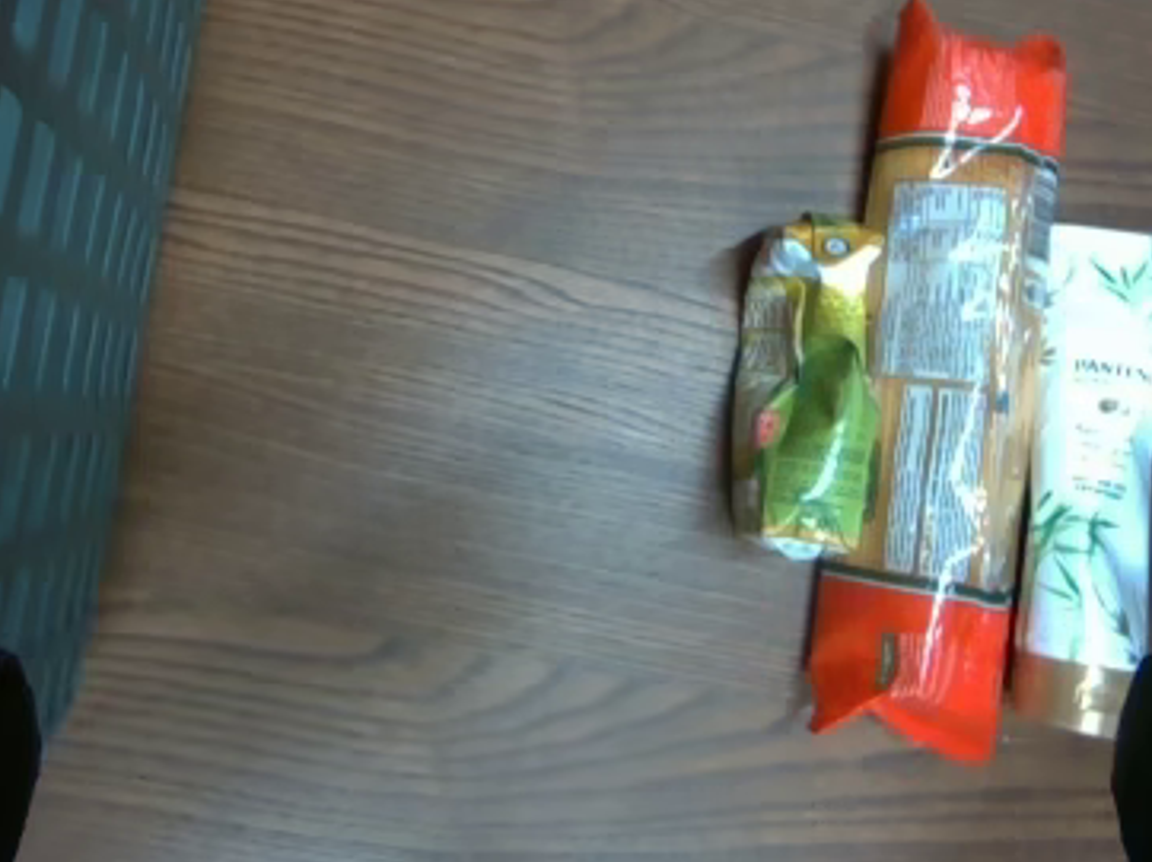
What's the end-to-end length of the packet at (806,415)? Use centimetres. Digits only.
12.8

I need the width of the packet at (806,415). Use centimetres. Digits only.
5.4

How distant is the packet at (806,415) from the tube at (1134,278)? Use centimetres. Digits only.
17.0

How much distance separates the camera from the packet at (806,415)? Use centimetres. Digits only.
39.1

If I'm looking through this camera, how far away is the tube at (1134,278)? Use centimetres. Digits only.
44.1

